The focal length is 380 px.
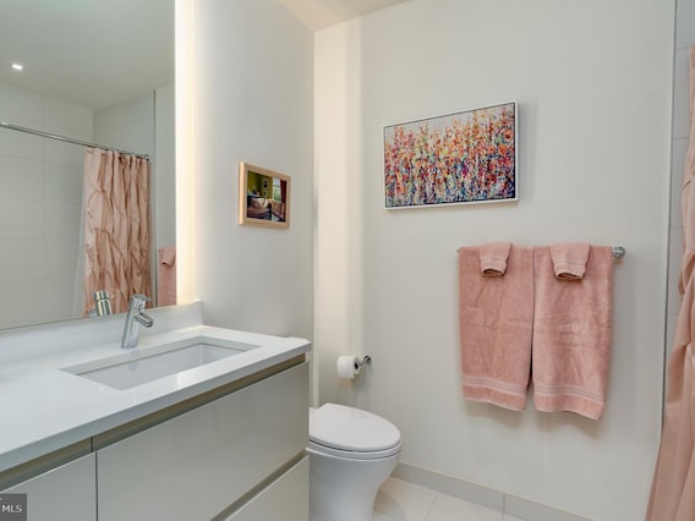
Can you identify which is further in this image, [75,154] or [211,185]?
[211,185]

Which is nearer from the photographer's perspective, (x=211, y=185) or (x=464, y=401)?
(x=211, y=185)

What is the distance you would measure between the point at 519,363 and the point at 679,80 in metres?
1.25

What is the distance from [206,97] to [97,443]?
131 centimetres

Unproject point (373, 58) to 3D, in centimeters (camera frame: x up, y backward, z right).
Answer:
(110, -205, 14)

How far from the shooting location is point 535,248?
5.46 feet

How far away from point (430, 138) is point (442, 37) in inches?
19.7

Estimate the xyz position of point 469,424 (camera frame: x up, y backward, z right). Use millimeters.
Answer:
(-802, -1856, 590)

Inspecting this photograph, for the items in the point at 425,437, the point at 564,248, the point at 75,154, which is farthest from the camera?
the point at 425,437

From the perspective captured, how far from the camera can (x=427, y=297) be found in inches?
76.5

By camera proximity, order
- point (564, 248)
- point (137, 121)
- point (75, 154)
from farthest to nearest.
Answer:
1. point (564, 248)
2. point (137, 121)
3. point (75, 154)

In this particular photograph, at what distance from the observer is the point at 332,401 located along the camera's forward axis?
221cm

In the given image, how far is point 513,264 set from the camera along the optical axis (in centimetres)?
170

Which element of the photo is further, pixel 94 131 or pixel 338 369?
pixel 338 369

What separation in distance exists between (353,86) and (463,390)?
170cm

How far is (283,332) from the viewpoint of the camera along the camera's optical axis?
192 cm

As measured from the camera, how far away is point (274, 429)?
1.03 metres

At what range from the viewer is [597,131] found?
159 centimetres

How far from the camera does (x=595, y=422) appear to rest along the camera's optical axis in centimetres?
162

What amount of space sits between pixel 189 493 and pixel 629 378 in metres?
1.67

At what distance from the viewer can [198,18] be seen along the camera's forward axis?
58.1 inches

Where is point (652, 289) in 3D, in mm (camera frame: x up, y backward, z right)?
(-113, -1519, 1193)

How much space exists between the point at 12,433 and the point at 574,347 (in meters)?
1.79
